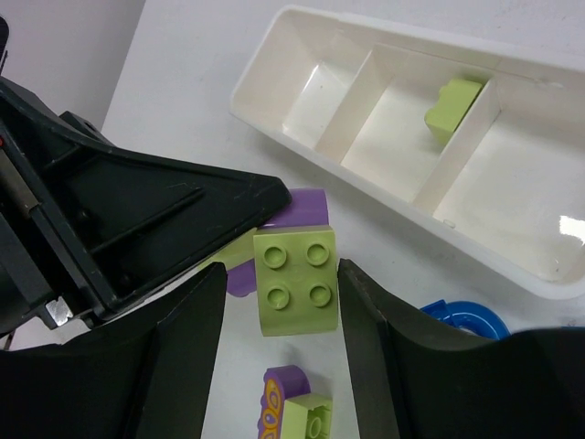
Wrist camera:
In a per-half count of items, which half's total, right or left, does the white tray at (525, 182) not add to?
left
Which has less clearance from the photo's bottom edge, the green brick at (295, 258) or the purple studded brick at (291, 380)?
the purple studded brick
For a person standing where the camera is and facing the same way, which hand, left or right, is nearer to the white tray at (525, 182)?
right
